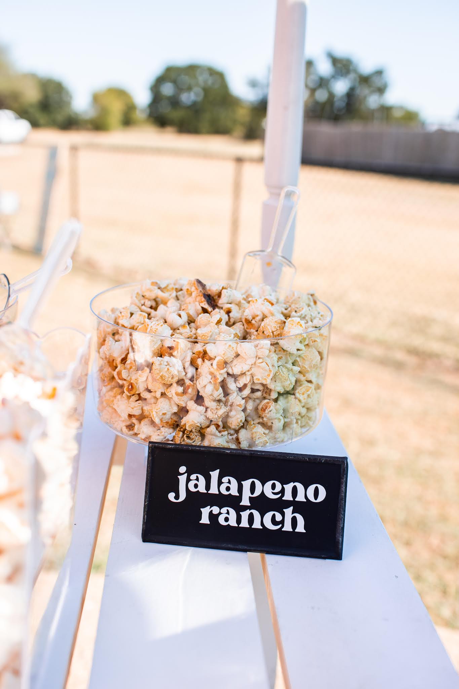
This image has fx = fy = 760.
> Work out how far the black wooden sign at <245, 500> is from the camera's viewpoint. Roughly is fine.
Around 63 cm
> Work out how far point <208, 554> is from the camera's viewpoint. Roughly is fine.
Around 64 cm
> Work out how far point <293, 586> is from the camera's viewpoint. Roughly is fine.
Around 61 cm
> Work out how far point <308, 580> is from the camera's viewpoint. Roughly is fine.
Around 61 cm
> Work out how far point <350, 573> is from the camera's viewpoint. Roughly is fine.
Around 62 cm
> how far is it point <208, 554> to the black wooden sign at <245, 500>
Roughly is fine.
Around 6 cm
